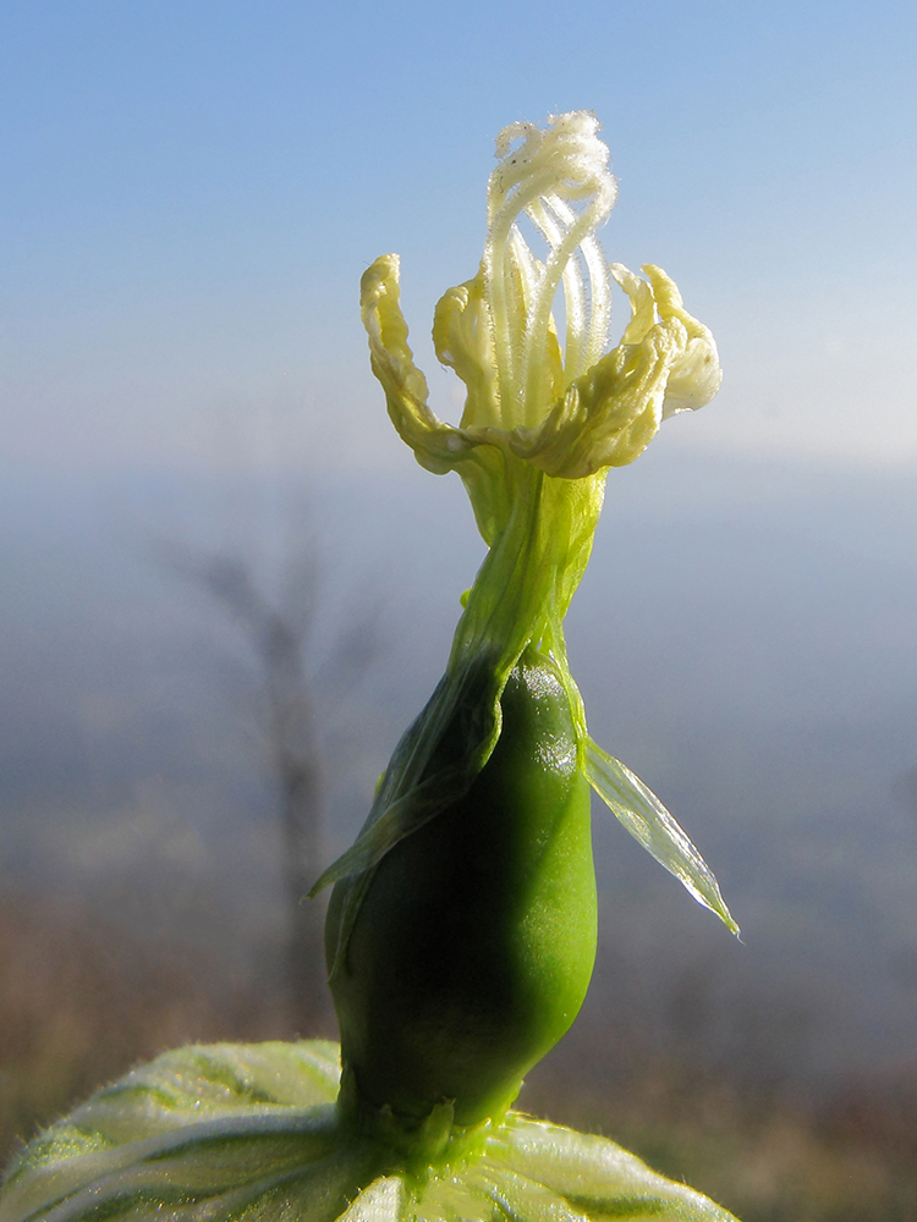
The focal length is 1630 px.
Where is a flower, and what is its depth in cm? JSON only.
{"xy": [523, 331], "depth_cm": 4.7}
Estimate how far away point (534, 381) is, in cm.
4.7
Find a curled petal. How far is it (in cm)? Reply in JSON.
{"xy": [404, 372], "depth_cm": 4.6}
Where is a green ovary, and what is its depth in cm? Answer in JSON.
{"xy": [478, 926], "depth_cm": 4.5}
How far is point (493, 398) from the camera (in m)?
0.05
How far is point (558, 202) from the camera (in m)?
0.05
